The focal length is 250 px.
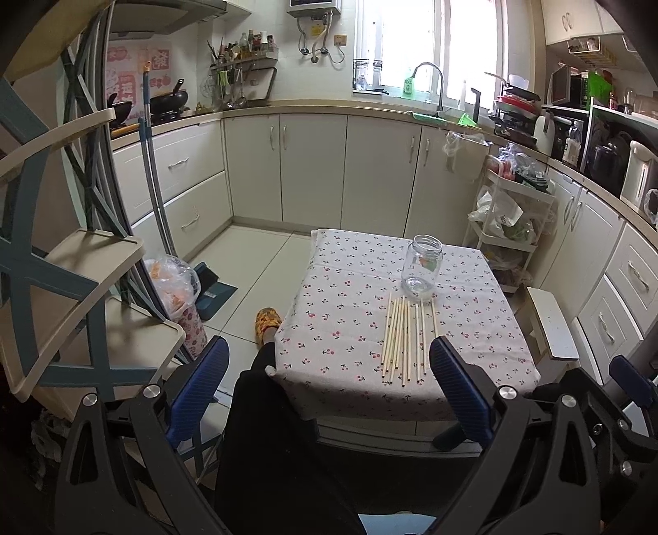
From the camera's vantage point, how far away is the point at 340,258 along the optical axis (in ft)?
2.149

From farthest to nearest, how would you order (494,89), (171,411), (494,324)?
(494,89)
(494,324)
(171,411)

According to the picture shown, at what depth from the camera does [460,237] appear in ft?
4.242

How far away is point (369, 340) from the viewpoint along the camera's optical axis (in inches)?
17.61

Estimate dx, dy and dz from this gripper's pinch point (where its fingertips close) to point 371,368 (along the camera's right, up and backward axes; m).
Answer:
(0.074, -0.133, -0.265)

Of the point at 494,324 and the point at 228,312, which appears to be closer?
the point at 494,324

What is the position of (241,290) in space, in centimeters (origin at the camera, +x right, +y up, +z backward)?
(-41.5, -11.0, -117.7)

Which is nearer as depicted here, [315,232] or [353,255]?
[353,255]

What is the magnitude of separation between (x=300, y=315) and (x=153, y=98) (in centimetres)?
147.5

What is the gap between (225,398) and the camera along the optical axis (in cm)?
72.0

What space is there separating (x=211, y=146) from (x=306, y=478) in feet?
5.018

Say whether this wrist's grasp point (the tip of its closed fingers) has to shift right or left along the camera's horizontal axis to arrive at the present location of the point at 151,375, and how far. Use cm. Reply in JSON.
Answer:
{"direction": "left", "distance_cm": 24.6}

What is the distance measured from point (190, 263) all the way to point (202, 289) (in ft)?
1.396

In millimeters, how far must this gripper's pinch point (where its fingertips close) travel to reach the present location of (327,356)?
304

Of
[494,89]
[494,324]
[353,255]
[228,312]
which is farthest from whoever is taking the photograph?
[494,89]

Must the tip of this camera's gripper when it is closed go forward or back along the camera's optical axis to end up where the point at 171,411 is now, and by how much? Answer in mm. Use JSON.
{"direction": "back", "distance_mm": 70}

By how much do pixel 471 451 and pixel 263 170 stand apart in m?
1.670

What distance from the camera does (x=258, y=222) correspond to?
1.624 m

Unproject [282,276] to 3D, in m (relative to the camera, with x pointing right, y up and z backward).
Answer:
(-0.230, -0.042, -1.277)

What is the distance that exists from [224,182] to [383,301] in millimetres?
1345

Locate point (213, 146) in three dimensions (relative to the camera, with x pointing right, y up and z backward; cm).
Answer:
(-66.5, 70.8, -125.4)

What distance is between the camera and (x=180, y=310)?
707mm

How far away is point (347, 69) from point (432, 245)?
1.563 m

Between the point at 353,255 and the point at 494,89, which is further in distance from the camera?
the point at 494,89

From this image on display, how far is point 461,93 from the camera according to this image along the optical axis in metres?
1.272

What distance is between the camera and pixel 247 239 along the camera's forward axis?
1.537 m

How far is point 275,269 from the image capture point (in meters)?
1.316
